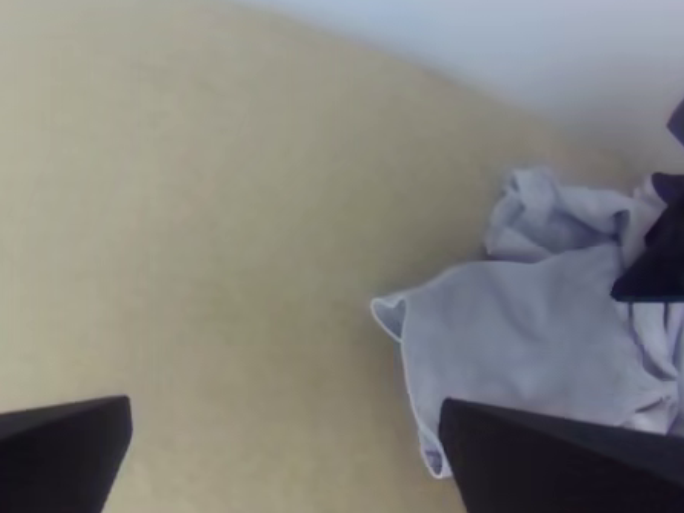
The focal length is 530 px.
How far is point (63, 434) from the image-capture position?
0.236 ft

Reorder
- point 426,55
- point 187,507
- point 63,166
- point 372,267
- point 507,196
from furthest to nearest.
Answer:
point 426,55 > point 507,196 > point 372,267 > point 63,166 > point 187,507

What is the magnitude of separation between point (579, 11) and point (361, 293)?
1.683 feet

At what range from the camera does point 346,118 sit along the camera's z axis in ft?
1.249

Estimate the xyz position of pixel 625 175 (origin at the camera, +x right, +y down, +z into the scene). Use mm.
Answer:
(397, -115, 656)

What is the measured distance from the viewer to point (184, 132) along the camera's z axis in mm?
291

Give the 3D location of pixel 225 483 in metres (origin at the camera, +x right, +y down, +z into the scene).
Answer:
(-0.042, 0.085, 0.182)

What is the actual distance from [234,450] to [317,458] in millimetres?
36

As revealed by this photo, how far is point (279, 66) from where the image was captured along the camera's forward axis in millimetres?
387

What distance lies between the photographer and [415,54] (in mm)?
576

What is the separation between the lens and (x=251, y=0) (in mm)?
483

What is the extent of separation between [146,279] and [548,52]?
22.99 inches

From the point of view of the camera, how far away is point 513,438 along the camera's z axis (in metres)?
0.081

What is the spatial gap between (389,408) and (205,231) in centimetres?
12.3

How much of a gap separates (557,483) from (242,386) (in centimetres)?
16.2

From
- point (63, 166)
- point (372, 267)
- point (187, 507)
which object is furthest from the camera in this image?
point (372, 267)

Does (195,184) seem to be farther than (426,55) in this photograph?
No

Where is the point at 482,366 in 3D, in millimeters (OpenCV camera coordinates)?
(70, 53, 250)

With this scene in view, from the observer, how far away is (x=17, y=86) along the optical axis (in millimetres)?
253

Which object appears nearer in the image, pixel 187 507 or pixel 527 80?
pixel 187 507

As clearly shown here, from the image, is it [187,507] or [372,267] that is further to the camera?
[372,267]

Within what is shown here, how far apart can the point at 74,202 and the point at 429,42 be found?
46.4 cm

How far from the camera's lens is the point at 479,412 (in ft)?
0.303
